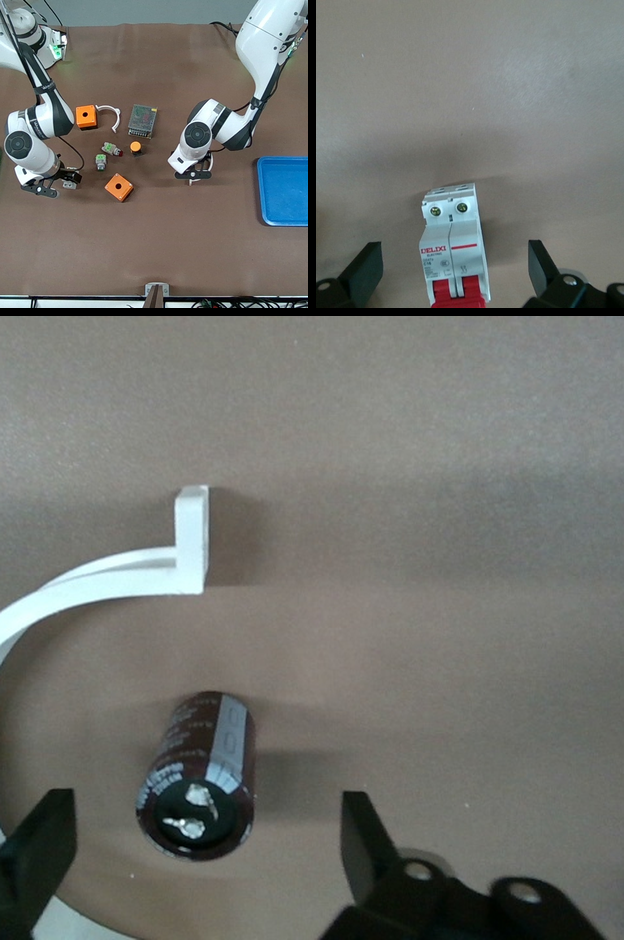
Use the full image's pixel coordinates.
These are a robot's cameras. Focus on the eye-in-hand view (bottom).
1. My hand camera: how far up or down to the capacitor @ (197,772) from my aim in cm? Use a full sentence.
The TCP, moving up or down in the tool frame to center on the capacitor @ (197,772), needs to go 3.2 centimeters up.
